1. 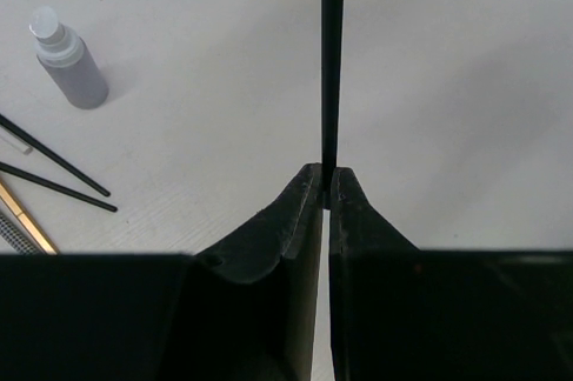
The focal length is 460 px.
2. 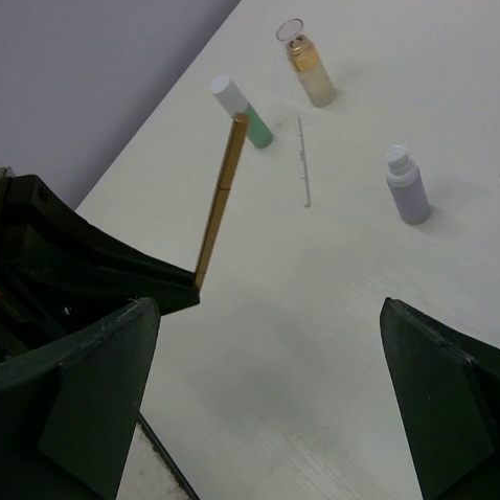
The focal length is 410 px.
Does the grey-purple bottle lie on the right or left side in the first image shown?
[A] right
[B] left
B
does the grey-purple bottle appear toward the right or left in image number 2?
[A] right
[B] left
A
